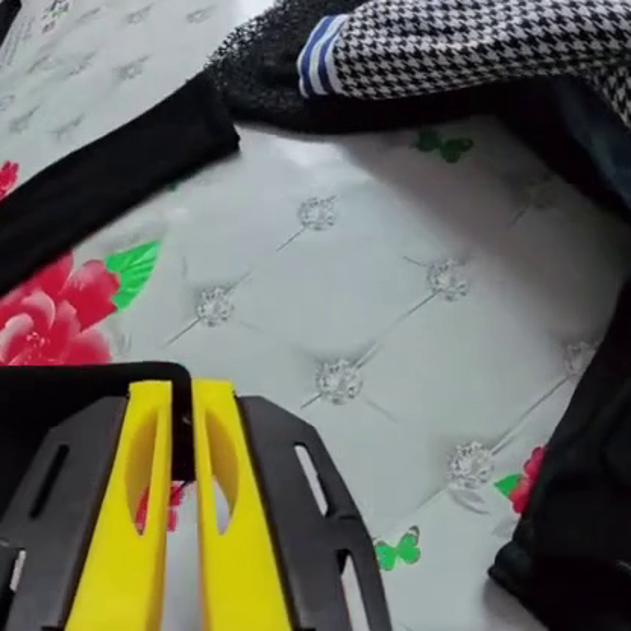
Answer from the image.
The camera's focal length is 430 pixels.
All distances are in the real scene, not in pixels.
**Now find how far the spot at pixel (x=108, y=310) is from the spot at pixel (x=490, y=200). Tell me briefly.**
Approximately 38.3 cm.

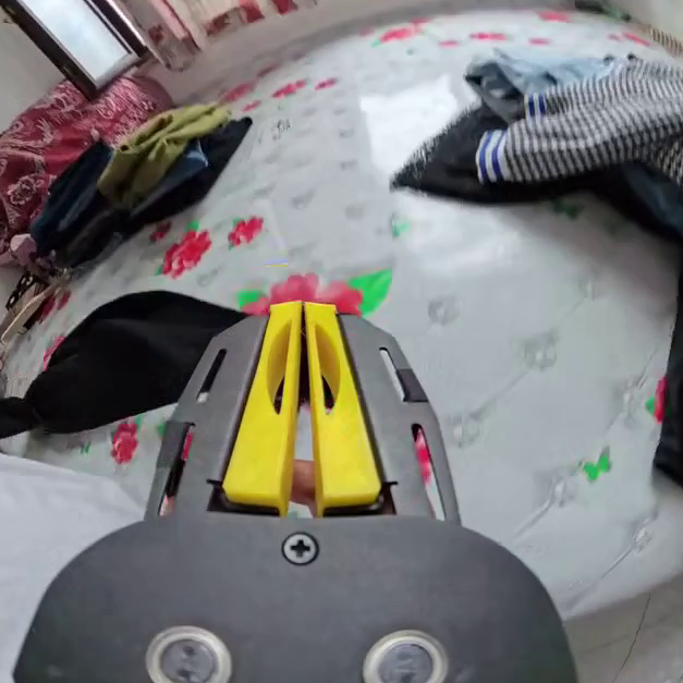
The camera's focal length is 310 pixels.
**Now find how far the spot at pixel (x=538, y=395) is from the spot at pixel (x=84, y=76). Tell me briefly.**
Approximately 216.6 cm.

